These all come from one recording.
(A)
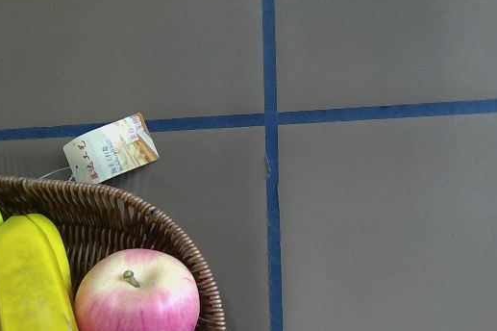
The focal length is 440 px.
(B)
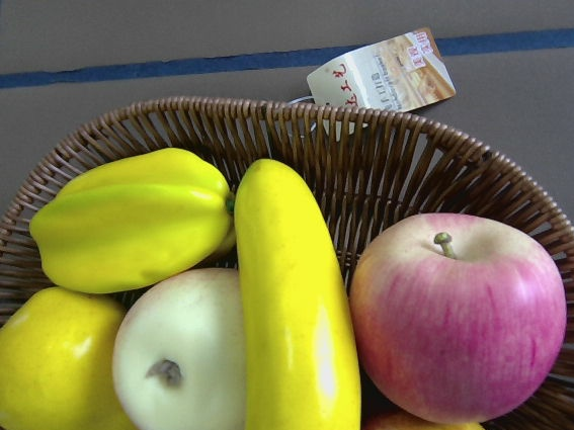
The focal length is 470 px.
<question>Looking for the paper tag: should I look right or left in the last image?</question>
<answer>right</answer>
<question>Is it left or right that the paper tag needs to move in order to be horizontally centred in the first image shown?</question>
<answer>right</answer>
